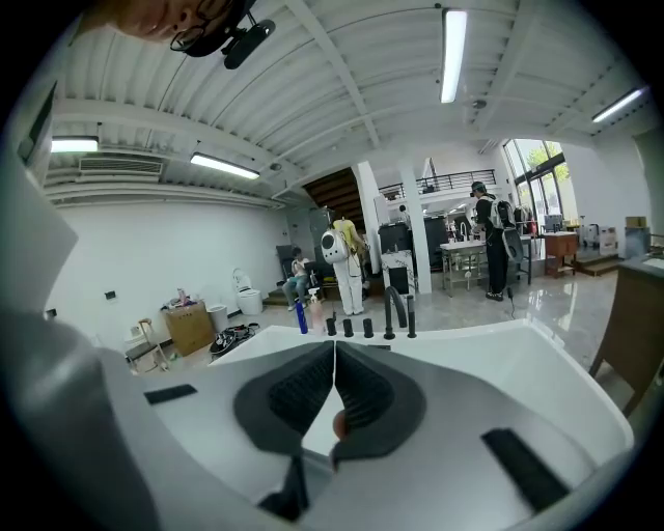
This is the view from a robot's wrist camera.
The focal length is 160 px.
What is the distance between the camera and pixel column 251, row 273? Use a full sentence. The z-distance from the camera to pixel column 251, row 273 is 11 ft.
Find the real distance, not the image one, between pixel column 332, row 326 and pixel column 208, row 320. Use a full sentence. As the crow flies, pixel column 332, row 326 to pixel column 208, row 320 is 7 ft.
What's the z-distance of pixel column 242, row 303 from the camera? Use a full sentence. The distance between the lens and pixel column 242, row 303 is 10 ft.
